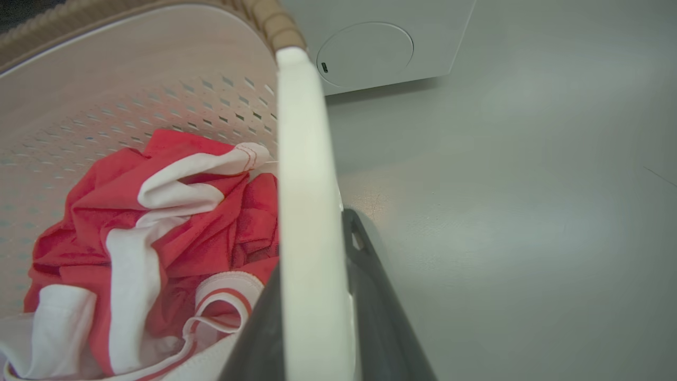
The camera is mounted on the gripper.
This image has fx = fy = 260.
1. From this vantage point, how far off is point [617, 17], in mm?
243 millimetres
